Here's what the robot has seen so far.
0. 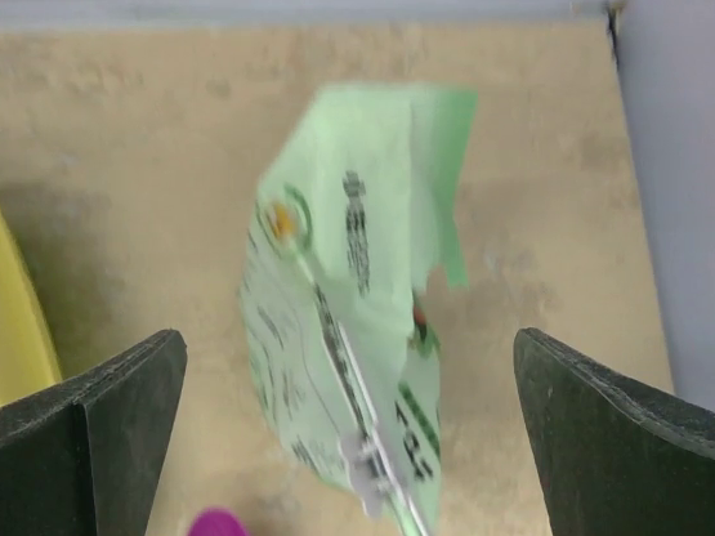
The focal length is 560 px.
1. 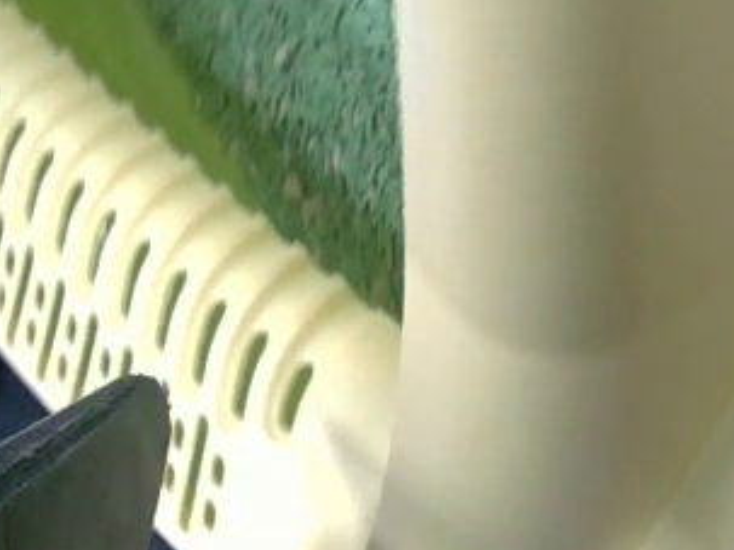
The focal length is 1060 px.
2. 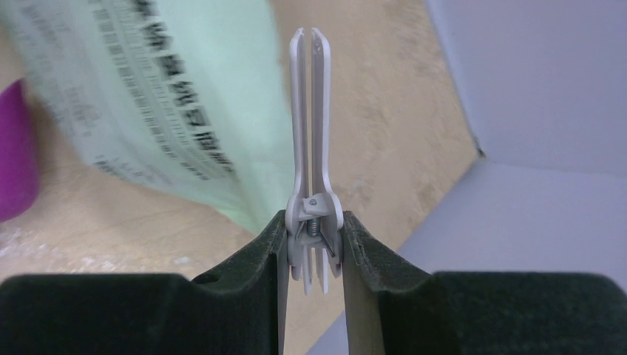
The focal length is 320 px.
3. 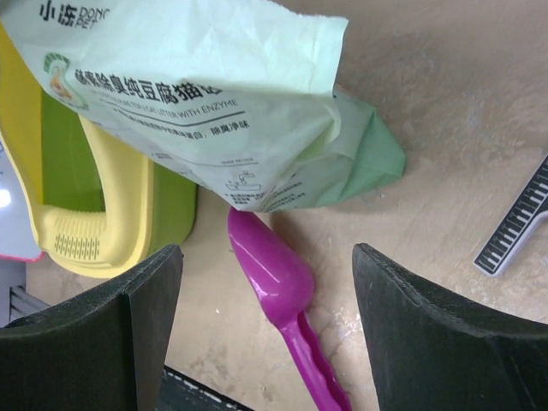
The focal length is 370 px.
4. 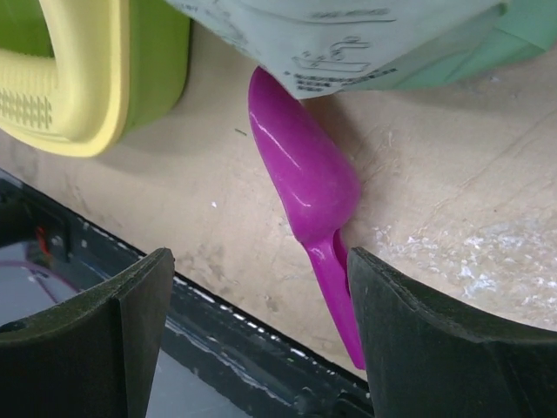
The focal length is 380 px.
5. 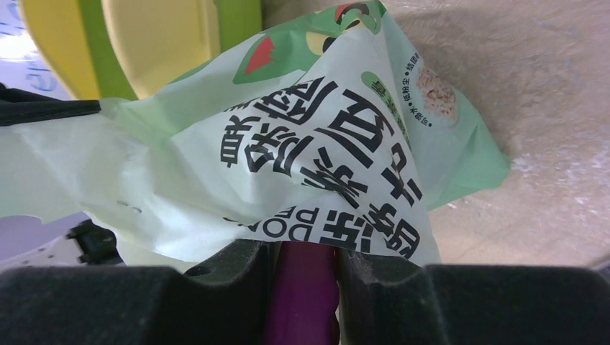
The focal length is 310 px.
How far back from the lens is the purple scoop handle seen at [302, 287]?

approx. 9.6 centimeters

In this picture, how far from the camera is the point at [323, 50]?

approx. 16.7 centimeters

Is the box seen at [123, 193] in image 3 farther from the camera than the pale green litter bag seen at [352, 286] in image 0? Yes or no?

yes

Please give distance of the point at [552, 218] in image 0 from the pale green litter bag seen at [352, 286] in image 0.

approx. 29.5 centimeters

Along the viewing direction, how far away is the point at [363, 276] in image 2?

approx. 7.5 centimeters

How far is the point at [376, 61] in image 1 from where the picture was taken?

approx. 24.5 centimeters

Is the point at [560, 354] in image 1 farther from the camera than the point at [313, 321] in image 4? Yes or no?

no

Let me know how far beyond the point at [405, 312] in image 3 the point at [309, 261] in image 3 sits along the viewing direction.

approx. 27.0 centimeters

